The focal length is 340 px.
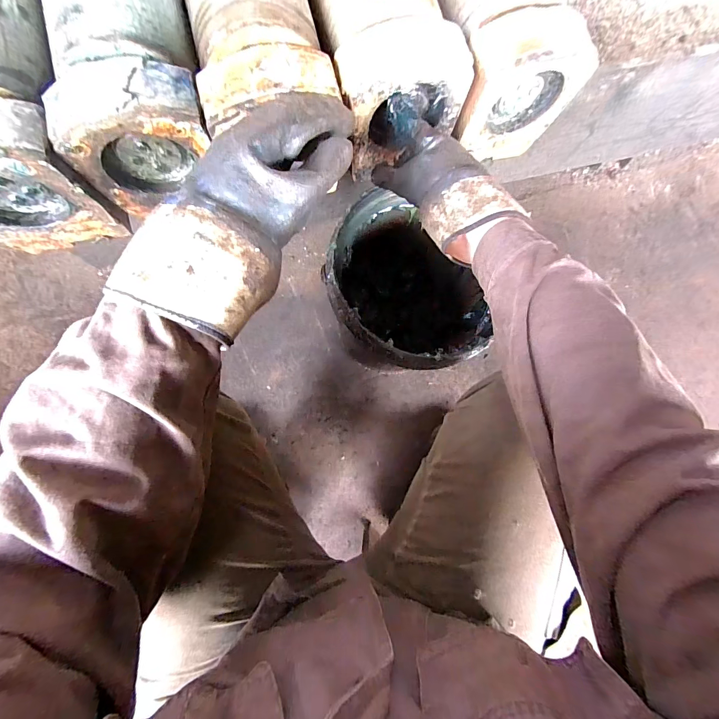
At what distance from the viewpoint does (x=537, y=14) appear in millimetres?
403

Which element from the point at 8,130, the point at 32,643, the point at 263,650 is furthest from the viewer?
the point at 8,130

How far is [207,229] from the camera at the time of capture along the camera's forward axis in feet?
0.74

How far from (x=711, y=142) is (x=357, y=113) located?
4.074 ft

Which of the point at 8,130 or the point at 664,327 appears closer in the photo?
the point at 8,130

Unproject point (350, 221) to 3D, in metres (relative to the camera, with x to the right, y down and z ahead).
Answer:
(-0.014, -0.216, 0.540)

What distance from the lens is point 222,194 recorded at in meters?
0.24

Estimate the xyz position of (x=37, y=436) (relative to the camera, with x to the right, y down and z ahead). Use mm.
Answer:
(-200, 48, 213)

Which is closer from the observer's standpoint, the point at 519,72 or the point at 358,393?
the point at 519,72

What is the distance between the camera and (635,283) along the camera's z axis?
93.9 centimetres

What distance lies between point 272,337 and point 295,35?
1.812 feet

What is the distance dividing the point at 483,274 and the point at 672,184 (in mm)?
1076

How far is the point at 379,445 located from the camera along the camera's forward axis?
2.680 feet

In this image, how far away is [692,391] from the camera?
36.68 inches

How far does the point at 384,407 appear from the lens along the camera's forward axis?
830 mm

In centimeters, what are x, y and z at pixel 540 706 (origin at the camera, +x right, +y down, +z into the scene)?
(9.2, 17.7, 17.5)

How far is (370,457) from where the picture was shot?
80.7 centimetres

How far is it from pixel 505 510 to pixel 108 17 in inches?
25.18

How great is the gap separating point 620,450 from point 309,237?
2.621 ft

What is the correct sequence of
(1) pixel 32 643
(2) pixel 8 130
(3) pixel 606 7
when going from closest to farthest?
(1) pixel 32 643
(2) pixel 8 130
(3) pixel 606 7

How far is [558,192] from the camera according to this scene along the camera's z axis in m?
0.95

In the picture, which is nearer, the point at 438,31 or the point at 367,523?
the point at 438,31

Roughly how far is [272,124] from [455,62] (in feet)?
1.01
